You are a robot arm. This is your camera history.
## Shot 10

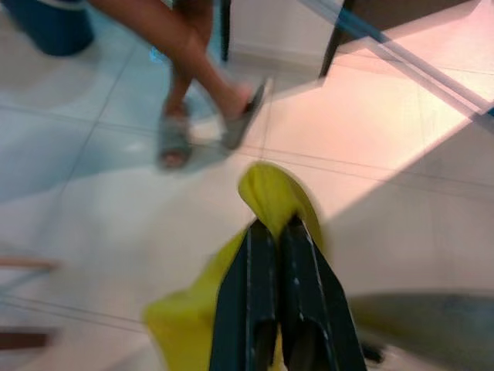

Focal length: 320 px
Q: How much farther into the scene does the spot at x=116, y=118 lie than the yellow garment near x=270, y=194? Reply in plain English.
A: The difference in camera distance, the spot at x=116, y=118 minus the yellow garment near x=270, y=194, is 87.9 centimeters.
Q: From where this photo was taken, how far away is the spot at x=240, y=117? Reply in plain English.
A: The distance from the camera to the spot at x=240, y=117 is 84.2 centimeters.
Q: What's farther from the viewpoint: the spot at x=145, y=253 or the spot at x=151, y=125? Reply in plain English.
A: Comparing how far the spot at x=145, y=253 and the spot at x=151, y=125 are from the camera, the farther is the spot at x=151, y=125.
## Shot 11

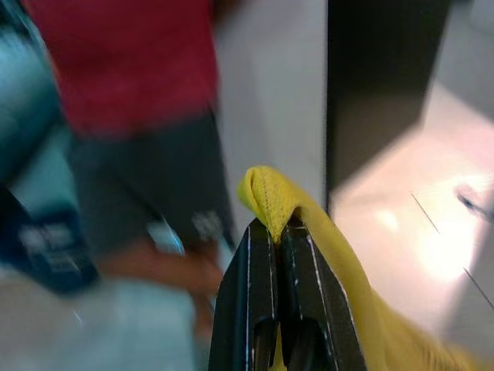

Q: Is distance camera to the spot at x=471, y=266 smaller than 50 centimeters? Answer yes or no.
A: no
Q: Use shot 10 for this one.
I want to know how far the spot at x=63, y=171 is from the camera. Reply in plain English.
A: The spot at x=63, y=171 sits 89.9 centimeters from the camera.
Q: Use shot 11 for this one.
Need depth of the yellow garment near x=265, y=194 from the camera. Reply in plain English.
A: Seen from the camera, the yellow garment near x=265, y=194 lies at a depth of 9.6 centimeters.
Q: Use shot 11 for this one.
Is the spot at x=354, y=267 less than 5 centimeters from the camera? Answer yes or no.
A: no
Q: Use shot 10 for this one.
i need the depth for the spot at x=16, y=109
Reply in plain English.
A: Looking through the camera, the spot at x=16, y=109 is about 97.6 centimeters away.
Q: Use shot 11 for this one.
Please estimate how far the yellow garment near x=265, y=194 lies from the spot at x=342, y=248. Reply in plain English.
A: The spot at x=342, y=248 lies at a distance from the yellow garment near x=265, y=194 of about 4.0 centimeters.
